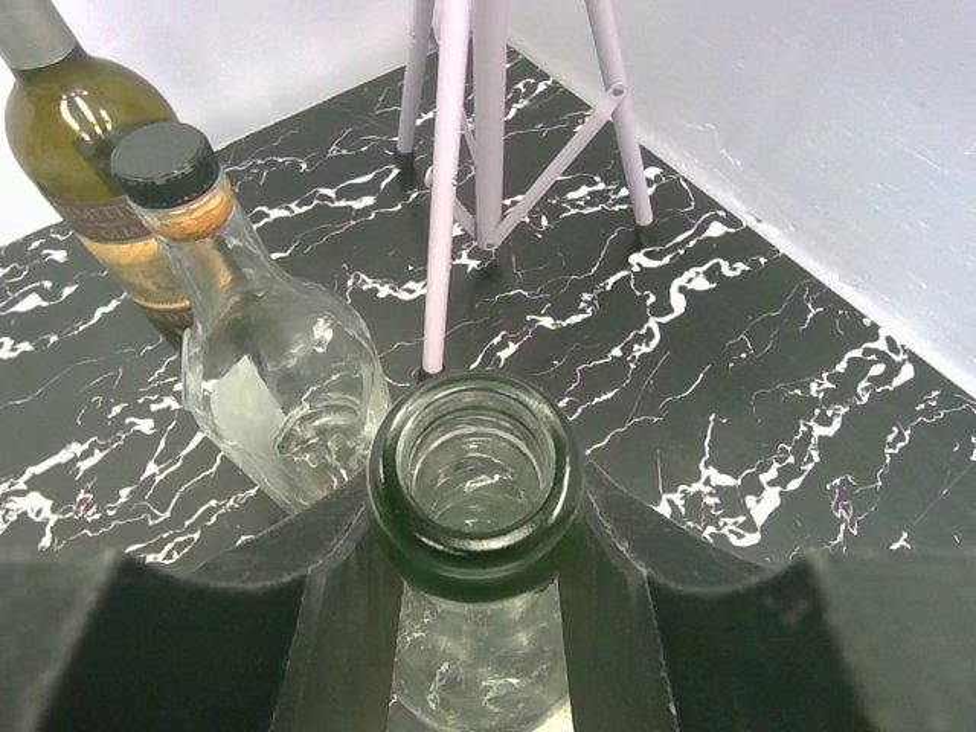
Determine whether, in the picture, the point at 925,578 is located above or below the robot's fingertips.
Below.
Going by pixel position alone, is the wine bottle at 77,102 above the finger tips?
Yes.
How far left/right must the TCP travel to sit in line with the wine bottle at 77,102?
17.8 cm left.
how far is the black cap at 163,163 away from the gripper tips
12.4 cm.
